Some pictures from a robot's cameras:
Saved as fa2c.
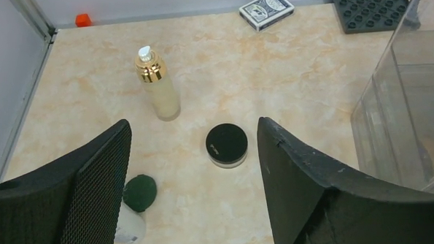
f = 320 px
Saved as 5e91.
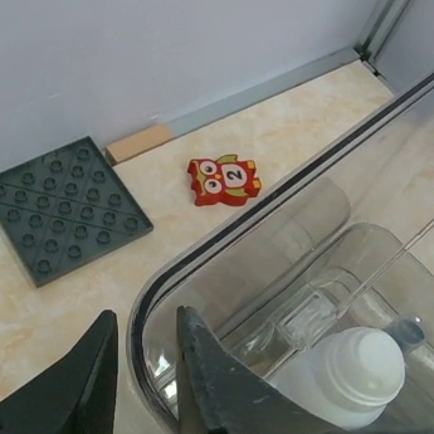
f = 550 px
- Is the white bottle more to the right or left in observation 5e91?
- right
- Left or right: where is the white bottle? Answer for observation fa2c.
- left
